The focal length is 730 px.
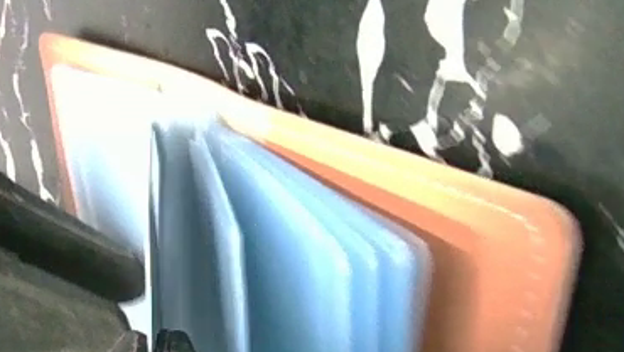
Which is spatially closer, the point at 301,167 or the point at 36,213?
the point at 301,167

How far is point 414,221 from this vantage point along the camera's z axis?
0.380 feet

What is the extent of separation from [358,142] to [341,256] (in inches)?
0.78

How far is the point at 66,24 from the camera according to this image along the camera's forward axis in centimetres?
20.3

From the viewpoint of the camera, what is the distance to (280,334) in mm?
129

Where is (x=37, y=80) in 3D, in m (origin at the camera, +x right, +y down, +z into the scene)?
(-0.089, -0.032, 0.231)

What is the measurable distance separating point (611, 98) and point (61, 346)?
5.04 inches

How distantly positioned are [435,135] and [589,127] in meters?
0.023

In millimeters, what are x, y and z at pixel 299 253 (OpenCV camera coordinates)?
(-2, 13, 122)

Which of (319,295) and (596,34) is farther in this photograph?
(319,295)

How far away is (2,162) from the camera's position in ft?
0.932

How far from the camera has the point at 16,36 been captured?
23.5 centimetres

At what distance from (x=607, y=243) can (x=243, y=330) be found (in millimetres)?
65

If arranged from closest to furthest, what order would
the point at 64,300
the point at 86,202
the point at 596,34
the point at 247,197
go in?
the point at 596,34 → the point at 247,197 → the point at 64,300 → the point at 86,202

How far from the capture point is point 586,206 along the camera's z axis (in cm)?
10.0

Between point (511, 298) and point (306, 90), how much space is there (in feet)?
0.172

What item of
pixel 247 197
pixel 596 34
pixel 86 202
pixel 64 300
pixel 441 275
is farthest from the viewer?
pixel 86 202

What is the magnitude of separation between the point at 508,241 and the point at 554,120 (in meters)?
0.016

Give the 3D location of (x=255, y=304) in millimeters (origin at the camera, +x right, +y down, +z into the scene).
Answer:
(-11, 24, 135)

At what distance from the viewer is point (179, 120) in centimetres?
15.3

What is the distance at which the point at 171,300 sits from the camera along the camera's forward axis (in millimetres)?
154

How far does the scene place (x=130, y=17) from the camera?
175 mm

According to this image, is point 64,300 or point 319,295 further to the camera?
point 64,300
